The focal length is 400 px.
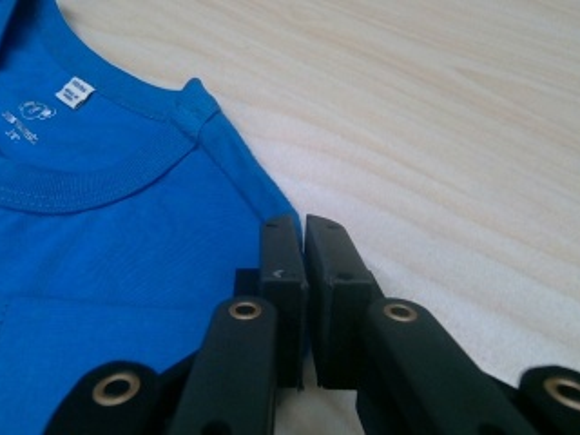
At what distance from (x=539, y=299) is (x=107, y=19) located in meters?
0.214

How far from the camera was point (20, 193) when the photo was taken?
114mm

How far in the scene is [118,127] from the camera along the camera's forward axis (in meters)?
0.140

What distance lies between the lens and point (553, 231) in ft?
0.402

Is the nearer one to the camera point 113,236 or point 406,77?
point 113,236

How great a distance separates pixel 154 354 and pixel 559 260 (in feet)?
0.369

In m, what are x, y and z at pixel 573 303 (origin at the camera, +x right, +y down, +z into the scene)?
(0.075, 0.023, 0.111)

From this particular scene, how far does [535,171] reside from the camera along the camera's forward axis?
0.135 metres

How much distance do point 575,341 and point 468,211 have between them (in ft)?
0.142

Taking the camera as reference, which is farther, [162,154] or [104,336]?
[162,154]

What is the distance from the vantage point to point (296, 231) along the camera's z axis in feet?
0.328

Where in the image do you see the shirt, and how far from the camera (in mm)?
(57,254), 99 mm

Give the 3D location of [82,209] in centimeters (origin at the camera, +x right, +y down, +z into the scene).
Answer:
(-6.0, -0.2, 10.9)

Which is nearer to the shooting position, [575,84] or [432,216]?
[432,216]

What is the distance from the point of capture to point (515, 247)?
120mm

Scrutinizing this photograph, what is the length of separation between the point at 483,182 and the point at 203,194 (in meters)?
0.090

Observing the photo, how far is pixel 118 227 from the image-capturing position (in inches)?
4.11

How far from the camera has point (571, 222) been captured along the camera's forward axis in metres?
0.124
